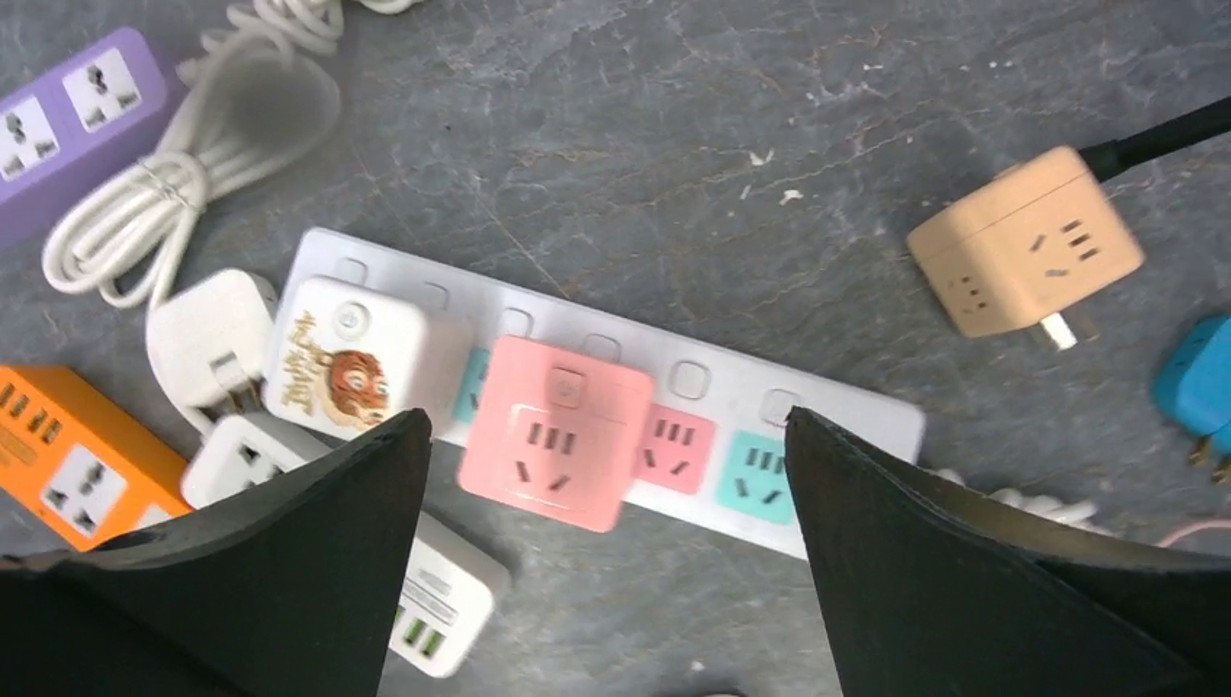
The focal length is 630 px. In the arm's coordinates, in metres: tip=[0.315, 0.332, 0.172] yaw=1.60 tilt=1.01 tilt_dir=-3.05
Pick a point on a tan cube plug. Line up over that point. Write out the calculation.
Tan cube plug: at (1028, 246)
Spot straight below the gripper: (630, 424)
Offset right in the image ≈ 0.155 m
Offset up in the image ≈ 0.068 m
Image right, in the arm's axes = (cos(yaw), sin(yaw)) = (cos(1.60), sin(1.60)) = (-0.029, 1.000)
Image up, in the arm's axes = (-sin(yaw), cos(yaw)) = (-1.000, -0.029)
Move = offset right × image right + offset up × image up = 0.155 × (-0.029, 1.000) + 0.068 × (-1.000, -0.029) = (-0.072, 0.153) m
Goal = tip + move = (0.315, 0.332) + (-0.072, 0.153) = (0.243, 0.485) m
Length of the move = √((-0.072)² + 0.153²) = 0.169 m
Lined up to begin with (within 0.02 m)? 0.169 ≥ 0.02, so no
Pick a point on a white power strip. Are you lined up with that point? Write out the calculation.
White power strip: at (729, 395)
Spot straight below the gripper: (630, 424)
Offset right in the image ≈ 0.039 m
Offset up in the image ≈ 0.012 m
Image right, in the arm's axes = (cos(yaw), sin(yaw)) = (cos(1.60), sin(1.60)) = (-0.029, 1.000)
Image up, in the arm's axes = (-sin(yaw), cos(yaw)) = (-1.000, -0.029)
Move = offset right × image right + offset up × image up = 0.039 × (-0.029, 1.000) + 0.012 × (-1.000, -0.029) = (-0.013, 0.039) m
Goal = tip + move = (0.315, 0.332) + (-0.013, 0.039) = (0.302, 0.371) m
Length of the move = √((-0.013)² + 0.039²) = 0.041 m
Lined up (within 0.02 m)? 0.041 ≥ 0.02, so no
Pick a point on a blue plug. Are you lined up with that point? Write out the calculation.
Blue plug: at (1193, 381)
Spot straight below the gripper: (630, 424)
Offset right in the image ≈ 0.243 m
Offset up in the image ≈ 0.017 m
Image right, in the arm's axes = (cos(yaw), sin(yaw)) = (cos(1.60), sin(1.60)) = (-0.029, 1.000)
Image up, in the arm's axes = (-sin(yaw), cos(yaw)) = (-1.000, -0.029)
Move = offset right × image right + offset up × image up = 0.243 × (-0.029, 1.000) + 0.017 × (-1.000, -0.029) = (-0.024, 0.243) m
Goal = tip + move = (0.315, 0.332) + (-0.024, 0.243) = (0.291, 0.575) m
Length of the move = √((-0.024)² + 0.243²) = 0.244 m
Lined up (within 0.02 m)? 0.244 ≥ 0.02, so no
